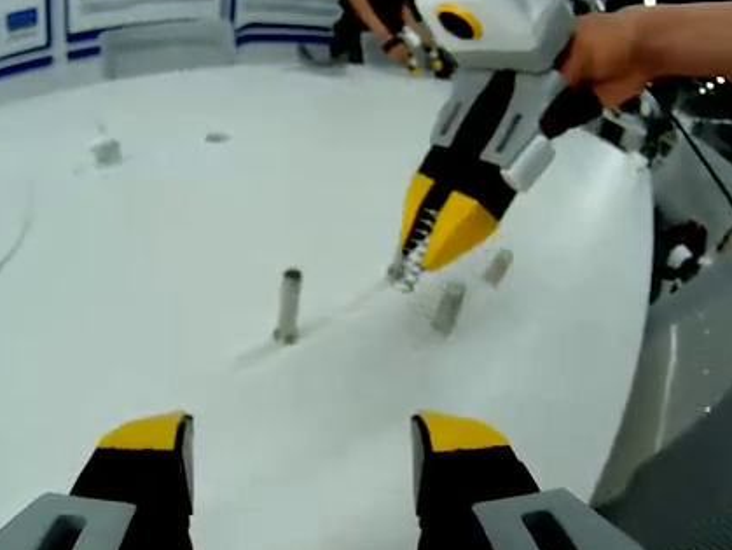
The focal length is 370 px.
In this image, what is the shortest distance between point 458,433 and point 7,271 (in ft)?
1.16

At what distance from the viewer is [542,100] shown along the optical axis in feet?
0.52

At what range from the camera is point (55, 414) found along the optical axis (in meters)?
0.15

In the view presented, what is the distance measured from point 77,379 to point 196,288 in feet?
0.38

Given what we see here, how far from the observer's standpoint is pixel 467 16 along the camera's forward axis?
146mm

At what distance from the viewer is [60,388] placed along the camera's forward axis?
0.17m

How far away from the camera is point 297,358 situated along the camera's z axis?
0.24 m

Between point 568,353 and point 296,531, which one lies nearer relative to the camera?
point 296,531

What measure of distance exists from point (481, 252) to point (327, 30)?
2.62m

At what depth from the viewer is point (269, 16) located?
1.92 metres

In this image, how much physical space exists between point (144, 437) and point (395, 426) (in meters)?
0.17

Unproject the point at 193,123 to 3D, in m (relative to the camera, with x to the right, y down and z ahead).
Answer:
(-0.278, -0.250, 0.524)

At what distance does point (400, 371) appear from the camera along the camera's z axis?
25.0 centimetres

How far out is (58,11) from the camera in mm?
992

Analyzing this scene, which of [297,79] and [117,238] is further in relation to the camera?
[297,79]

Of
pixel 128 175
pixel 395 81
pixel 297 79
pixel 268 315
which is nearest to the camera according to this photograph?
pixel 268 315

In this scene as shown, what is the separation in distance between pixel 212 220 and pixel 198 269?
7.4cm

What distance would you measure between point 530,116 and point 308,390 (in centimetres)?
20.1

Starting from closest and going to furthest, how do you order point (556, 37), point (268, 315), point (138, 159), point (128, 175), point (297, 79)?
point (556, 37), point (268, 315), point (128, 175), point (138, 159), point (297, 79)

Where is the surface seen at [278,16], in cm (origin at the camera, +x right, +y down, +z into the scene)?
(-50.6, -170.2, 196.7)

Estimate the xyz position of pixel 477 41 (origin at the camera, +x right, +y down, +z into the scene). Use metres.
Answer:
(0.065, -0.119, 0.162)

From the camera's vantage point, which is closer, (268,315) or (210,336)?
(210,336)

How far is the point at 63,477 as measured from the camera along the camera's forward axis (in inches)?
5.05
